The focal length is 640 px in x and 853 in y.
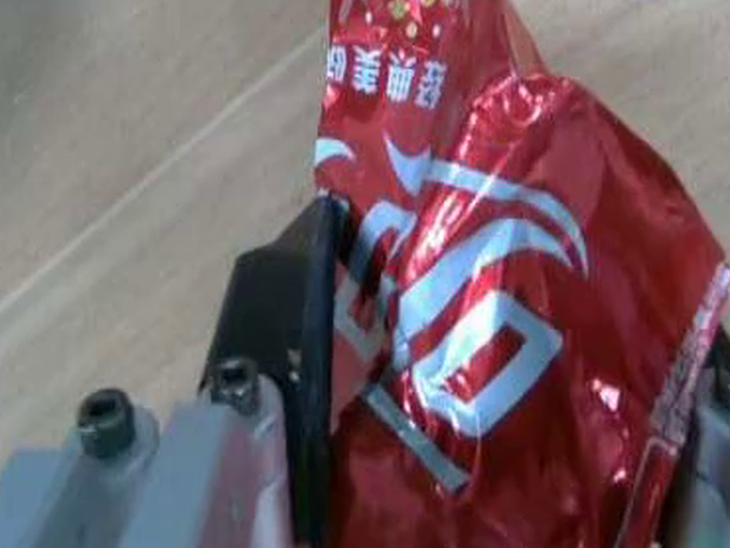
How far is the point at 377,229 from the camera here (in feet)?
0.381

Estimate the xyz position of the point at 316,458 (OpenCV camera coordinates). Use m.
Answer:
(-0.007, 0.021, 0.098)

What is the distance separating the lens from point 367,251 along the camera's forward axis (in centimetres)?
11.7

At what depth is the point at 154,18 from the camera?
0.187 meters

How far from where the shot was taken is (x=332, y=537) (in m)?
0.103

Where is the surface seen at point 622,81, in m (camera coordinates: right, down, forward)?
(0.057, -0.032, 0.139)

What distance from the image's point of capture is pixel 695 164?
0.434ft

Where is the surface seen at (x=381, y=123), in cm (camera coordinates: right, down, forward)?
(0.3, -2.1, 11.9)

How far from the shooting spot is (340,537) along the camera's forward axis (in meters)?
0.103

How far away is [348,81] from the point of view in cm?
12.3

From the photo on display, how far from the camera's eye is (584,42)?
5.64 inches

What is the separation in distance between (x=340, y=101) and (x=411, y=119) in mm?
16

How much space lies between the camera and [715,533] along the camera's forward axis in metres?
0.093
